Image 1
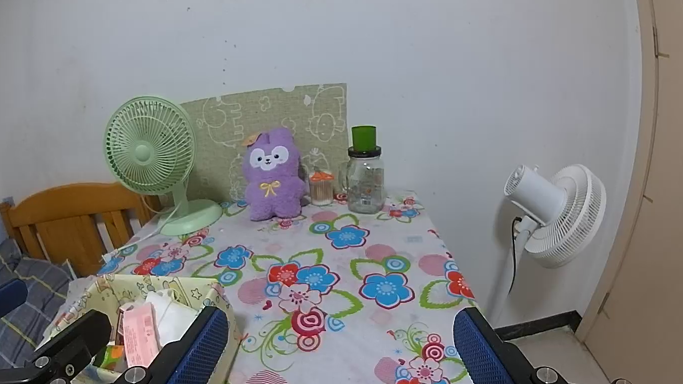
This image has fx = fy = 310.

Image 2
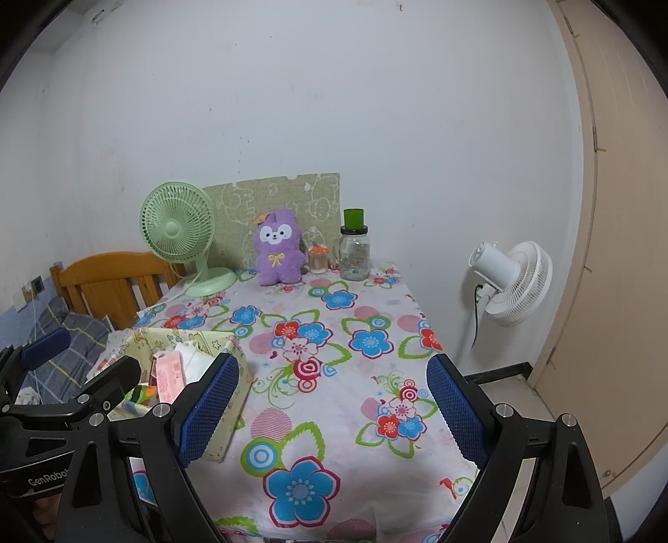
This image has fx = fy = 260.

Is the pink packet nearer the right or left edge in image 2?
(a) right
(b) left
b
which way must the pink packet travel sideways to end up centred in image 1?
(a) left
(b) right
b
